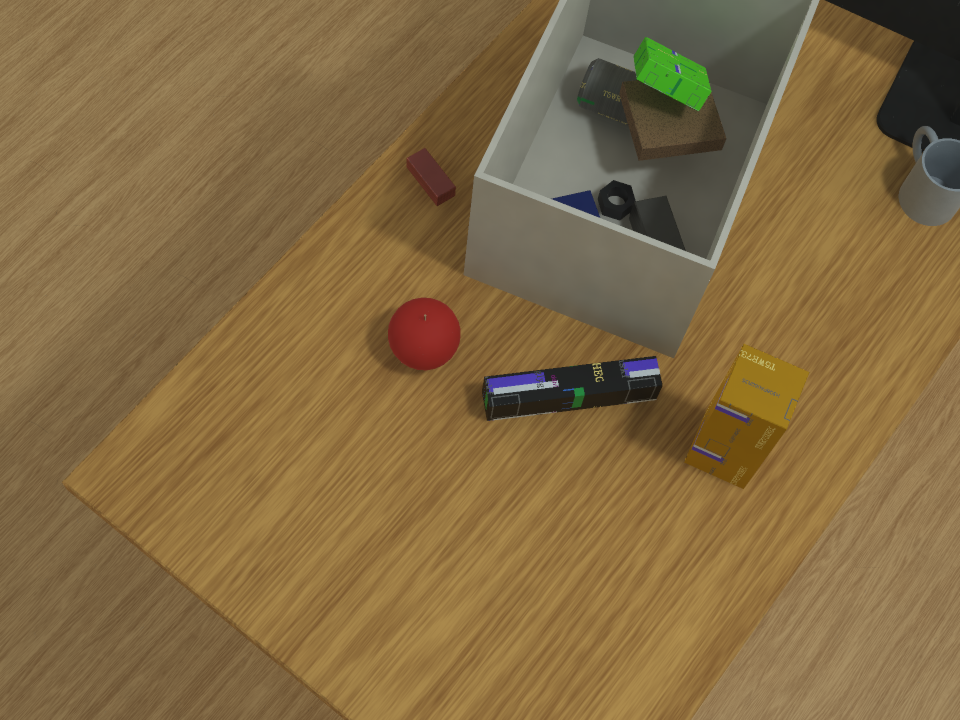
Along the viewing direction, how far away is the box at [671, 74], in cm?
~157cm

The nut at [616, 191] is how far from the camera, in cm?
~167cm

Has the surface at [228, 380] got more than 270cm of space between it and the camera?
no

